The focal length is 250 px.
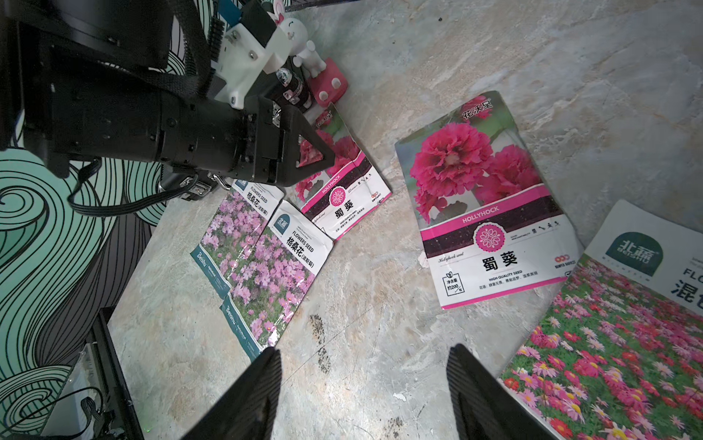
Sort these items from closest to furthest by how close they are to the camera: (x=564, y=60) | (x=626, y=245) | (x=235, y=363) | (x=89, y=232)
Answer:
(x=626, y=245) < (x=564, y=60) < (x=235, y=363) < (x=89, y=232)

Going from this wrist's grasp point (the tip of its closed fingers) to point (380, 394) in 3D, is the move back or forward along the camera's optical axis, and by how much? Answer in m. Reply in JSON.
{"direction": "forward", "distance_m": 0.124}

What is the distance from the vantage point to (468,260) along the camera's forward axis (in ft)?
0.704

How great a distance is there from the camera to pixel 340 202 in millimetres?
297

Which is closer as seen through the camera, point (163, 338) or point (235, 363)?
point (235, 363)

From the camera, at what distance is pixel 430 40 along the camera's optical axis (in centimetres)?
30.3

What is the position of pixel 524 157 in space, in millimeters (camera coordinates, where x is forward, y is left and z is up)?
(215, -146, 49)

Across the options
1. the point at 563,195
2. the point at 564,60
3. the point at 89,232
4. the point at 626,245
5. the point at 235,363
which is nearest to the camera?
the point at 626,245

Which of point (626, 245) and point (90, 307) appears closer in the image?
point (626, 245)

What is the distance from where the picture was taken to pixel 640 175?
0.178m

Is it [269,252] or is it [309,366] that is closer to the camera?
[309,366]

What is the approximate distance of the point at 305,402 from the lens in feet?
0.822

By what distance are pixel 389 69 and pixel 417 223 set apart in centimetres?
20.1

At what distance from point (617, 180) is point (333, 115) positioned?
0.298 meters

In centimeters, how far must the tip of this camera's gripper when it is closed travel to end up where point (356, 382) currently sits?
16.5

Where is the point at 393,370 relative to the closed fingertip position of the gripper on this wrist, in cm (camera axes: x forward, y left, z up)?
(12.4, -3.2, -7.6)

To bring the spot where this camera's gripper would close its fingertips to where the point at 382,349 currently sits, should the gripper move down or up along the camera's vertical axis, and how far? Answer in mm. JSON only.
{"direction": "down", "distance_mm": 62}

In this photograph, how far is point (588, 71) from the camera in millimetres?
212

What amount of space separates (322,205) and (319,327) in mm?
132

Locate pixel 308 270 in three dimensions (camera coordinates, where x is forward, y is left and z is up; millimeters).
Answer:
(289, 56, -57)

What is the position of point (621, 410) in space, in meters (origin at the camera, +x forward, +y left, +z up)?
(0.151, -0.162, -0.110)

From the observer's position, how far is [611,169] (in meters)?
0.186

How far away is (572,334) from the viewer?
0.562ft

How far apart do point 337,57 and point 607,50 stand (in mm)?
313

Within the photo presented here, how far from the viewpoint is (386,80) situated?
31.8 centimetres

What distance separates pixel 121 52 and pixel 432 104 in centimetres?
26.0

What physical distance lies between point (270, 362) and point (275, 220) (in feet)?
0.880
